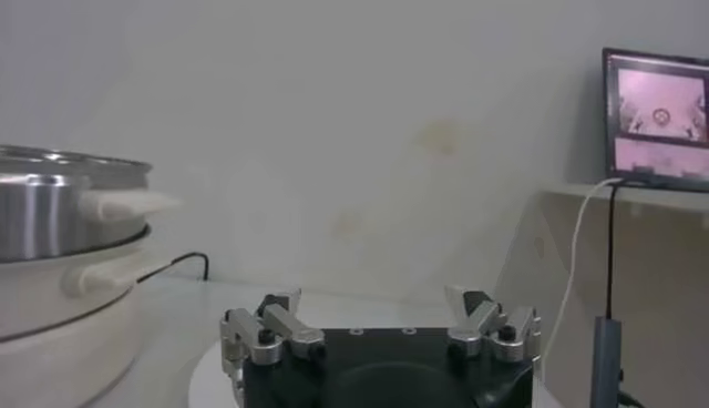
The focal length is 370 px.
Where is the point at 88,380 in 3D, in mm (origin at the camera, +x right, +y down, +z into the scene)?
(-234, 147, 313)

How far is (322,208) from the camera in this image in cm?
69.3

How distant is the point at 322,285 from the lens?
0.70 metres

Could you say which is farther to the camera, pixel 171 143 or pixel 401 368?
pixel 171 143

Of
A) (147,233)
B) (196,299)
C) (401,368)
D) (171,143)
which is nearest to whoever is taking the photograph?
(401,368)

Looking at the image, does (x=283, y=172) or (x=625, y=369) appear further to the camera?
(x=283, y=172)

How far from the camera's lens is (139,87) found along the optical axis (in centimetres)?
67.3

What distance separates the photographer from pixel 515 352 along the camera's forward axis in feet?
0.47

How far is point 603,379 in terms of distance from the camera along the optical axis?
43.0cm

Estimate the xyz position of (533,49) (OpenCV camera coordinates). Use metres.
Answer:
(0.333, -0.305, 0.684)

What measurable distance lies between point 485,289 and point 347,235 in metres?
0.29

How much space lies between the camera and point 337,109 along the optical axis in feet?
2.23

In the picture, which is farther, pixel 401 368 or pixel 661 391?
pixel 661 391

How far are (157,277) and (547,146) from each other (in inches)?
30.56

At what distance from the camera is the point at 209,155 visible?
0.69 meters

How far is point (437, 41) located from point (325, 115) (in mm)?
249

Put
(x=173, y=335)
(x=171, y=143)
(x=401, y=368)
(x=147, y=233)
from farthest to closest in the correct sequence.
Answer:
(x=171, y=143)
(x=173, y=335)
(x=147, y=233)
(x=401, y=368)

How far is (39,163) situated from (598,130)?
83.8 centimetres

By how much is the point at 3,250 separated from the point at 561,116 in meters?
0.80

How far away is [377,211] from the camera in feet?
2.28

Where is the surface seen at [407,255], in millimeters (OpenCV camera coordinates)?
(96, 86, 706)

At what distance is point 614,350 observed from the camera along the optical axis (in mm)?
430

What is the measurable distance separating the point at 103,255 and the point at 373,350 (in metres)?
0.27
